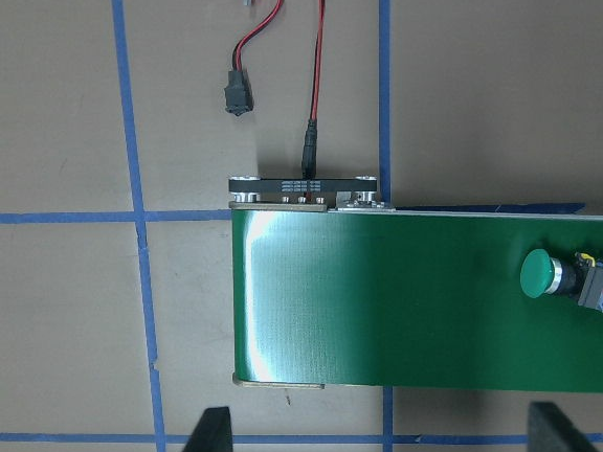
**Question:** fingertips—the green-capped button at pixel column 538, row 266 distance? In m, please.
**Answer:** 0.266 m

